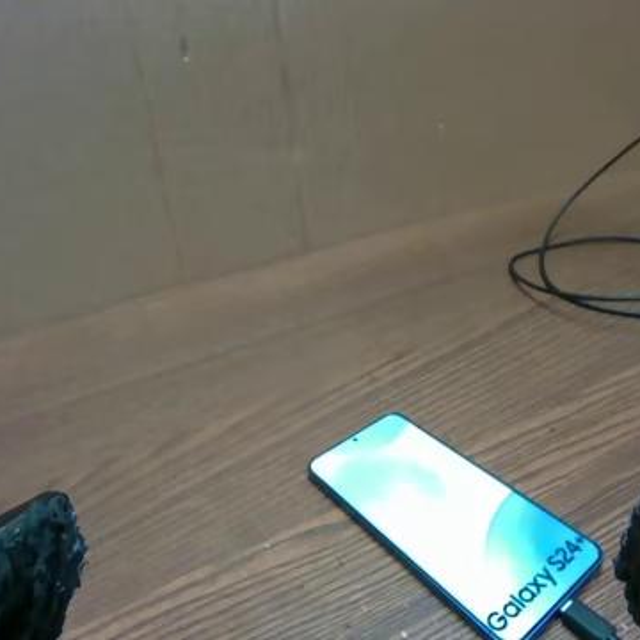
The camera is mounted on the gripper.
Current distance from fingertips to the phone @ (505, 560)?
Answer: 21.4 cm.
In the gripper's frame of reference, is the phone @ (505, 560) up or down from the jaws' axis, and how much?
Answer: Down by 15.5 cm.
